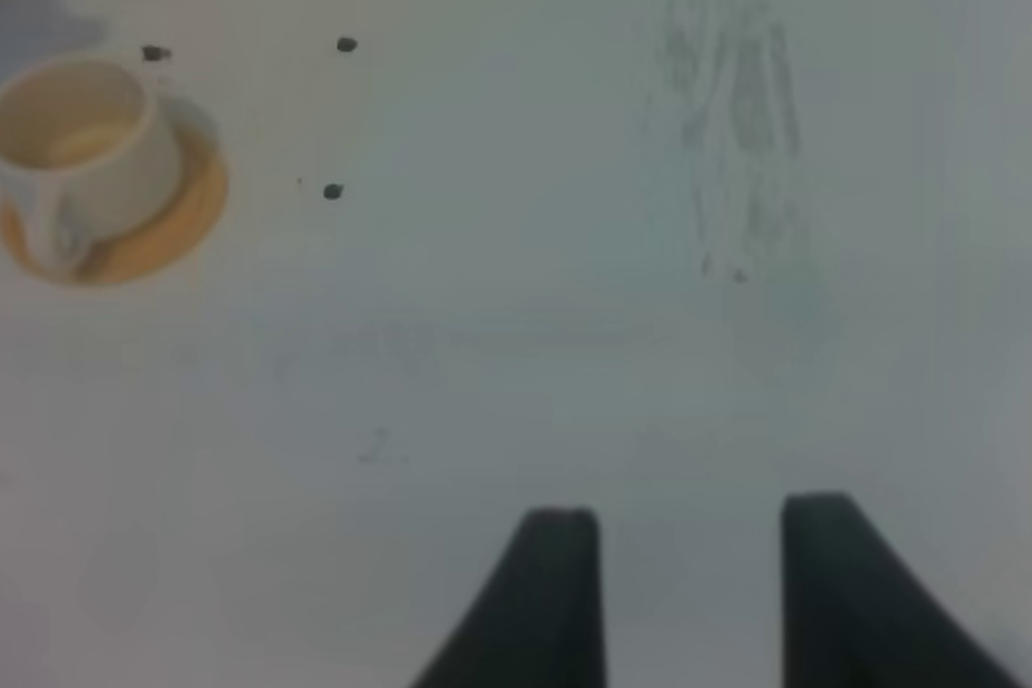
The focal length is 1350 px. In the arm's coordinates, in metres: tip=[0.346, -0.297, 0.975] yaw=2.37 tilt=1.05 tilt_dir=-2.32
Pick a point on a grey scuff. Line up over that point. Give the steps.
Grey scuff: pixel (727, 120)
Spot straight below the gripper: below the picture
Gap right in the picture ≈ 0.024 m
Gap up in the picture ≈ 0.272 m
Picture right, in the arm's axes = (cos(yaw), sin(yaw)) = (cos(2.37), sin(2.37)) = (-0.717, 0.697)
Picture up, in the arm's axes = (-sin(yaw), cos(yaw)) = (-0.697, -0.717)
Move = gap right · picture right + gap up · picture up = 0.024 · (-0.717, 0.697) + 0.272 · (-0.697, -0.717) = (-0.207, -0.178) m
Goal = tip + move = (0.346, -0.297) + (-0.207, -0.178) = (0.139, -0.475) m
Distance to move = √((-0.207)² + (-0.178)²) = 0.273 m
Already lined up (within 0.02 m)? 0.273 ≥ 0.02, so no
